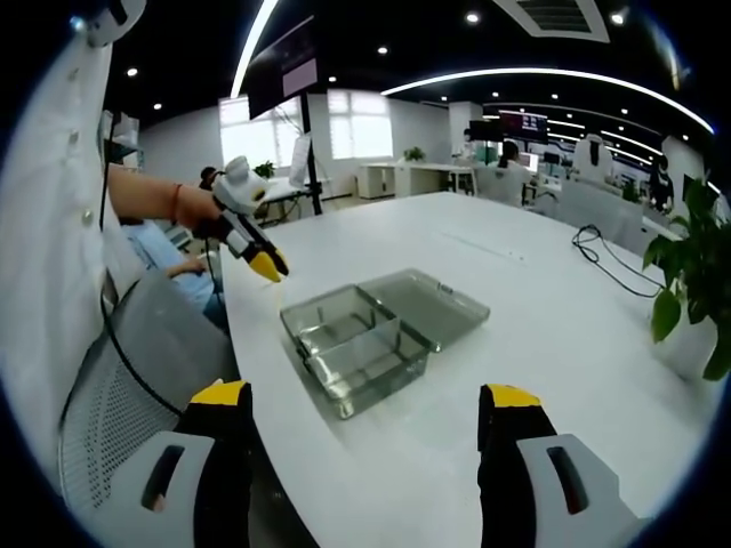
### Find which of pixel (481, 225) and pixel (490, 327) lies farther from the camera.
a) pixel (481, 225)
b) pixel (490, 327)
a)

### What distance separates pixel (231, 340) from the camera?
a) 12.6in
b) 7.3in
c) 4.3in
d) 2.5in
a)

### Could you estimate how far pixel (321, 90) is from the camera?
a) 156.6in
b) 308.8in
a)

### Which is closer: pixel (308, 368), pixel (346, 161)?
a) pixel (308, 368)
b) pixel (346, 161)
a)

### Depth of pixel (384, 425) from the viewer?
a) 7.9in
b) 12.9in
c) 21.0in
a)

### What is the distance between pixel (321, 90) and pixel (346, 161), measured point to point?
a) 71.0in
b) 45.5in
a)

